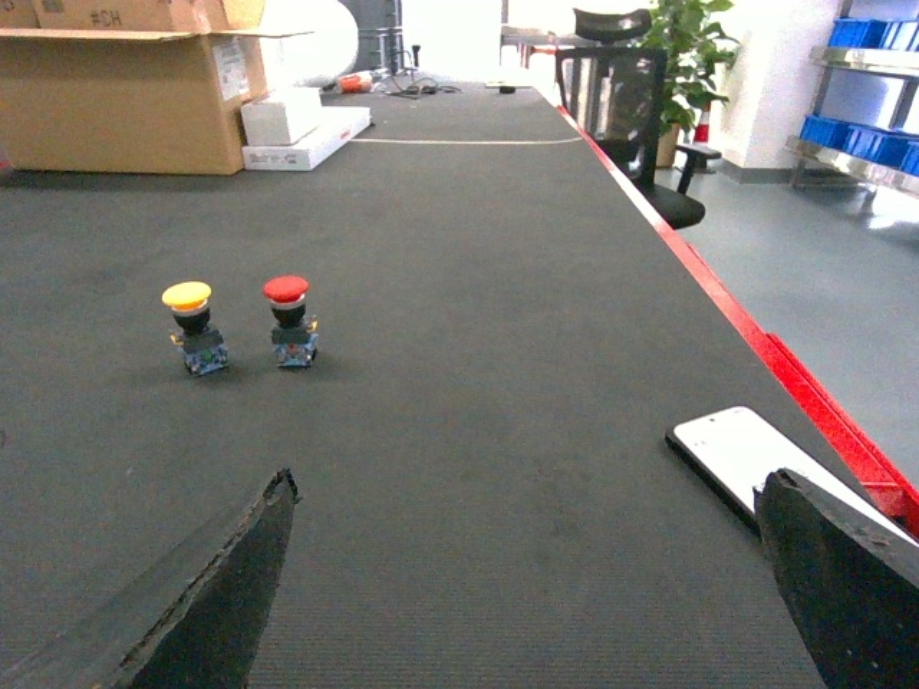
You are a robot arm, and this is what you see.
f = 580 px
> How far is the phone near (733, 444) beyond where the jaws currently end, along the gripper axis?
Depth-wise, along the approach, the phone near (733, 444) lies in front of the fingers by 10.4 inches.
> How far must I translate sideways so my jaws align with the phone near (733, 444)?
The lateral move that lines the hand up with the phone near (733, 444) is 7.1 inches right.
